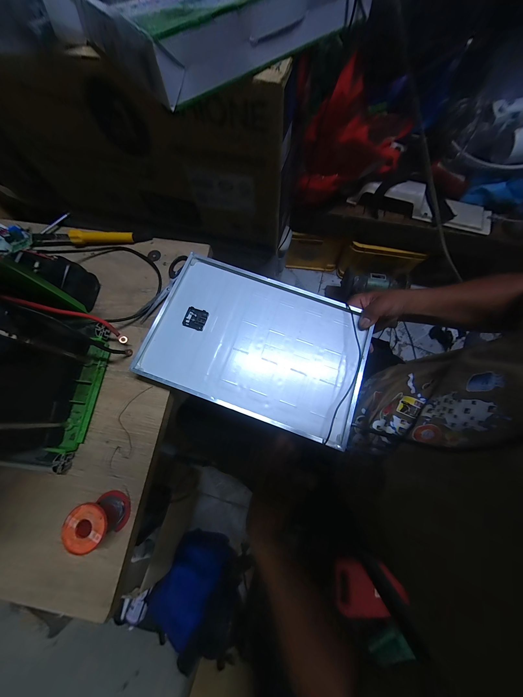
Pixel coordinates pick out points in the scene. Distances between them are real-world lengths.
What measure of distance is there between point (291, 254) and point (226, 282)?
901mm

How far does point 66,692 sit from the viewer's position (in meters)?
0.617

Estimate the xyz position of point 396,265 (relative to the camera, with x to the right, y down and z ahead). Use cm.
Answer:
(64.4, -39.7, 108.6)

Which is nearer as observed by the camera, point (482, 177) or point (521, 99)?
point (521, 99)

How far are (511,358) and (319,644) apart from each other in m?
0.379

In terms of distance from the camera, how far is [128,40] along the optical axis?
0.276 m

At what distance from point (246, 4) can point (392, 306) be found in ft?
1.409

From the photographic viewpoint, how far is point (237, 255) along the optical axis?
0.688m

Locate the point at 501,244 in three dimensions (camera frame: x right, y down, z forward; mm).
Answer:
(887, -385, 843)

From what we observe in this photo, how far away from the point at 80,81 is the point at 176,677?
60.79 inches

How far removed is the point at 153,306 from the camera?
421mm

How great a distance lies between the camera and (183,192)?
1.765 ft

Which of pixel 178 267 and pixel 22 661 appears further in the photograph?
pixel 22 661

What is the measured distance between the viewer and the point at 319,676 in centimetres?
24.0

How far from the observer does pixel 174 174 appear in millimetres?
502

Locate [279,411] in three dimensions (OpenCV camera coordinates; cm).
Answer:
(2.9, 9.8, 35.7)

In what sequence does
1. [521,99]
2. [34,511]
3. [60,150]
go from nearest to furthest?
1. [34,511]
2. [60,150]
3. [521,99]

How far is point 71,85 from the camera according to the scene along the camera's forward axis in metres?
0.401

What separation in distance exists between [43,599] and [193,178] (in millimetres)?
743

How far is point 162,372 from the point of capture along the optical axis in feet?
1.182

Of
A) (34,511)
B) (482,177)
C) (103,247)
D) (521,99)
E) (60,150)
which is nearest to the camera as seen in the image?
(34,511)

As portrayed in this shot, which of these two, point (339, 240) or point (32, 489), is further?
point (339, 240)

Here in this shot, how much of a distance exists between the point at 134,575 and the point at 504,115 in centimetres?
190.7
